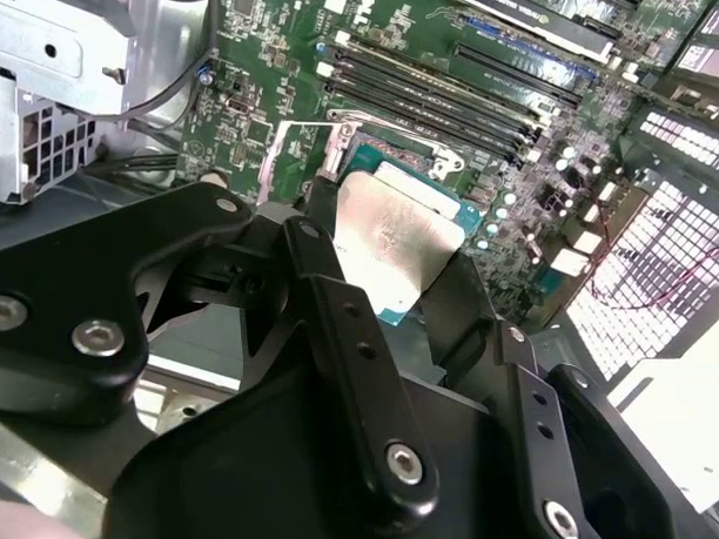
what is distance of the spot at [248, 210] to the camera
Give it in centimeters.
The range from the camera to the spot at [248, 210] is 11.1cm.

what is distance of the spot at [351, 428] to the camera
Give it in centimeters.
The range from the camera to the spot at [351, 428] is 6.6cm.

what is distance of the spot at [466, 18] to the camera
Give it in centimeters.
The range from the camera to the spot at [466, 18] is 28.5cm.

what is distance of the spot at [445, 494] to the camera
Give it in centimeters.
The range from the camera to the spot at [445, 494] is 7.2cm.

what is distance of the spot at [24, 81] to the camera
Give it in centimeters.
The range from the camera to the spot at [24, 81] is 23.4cm.

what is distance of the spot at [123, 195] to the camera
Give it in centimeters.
The range from the camera to the spot at [123, 195] is 36.4cm.

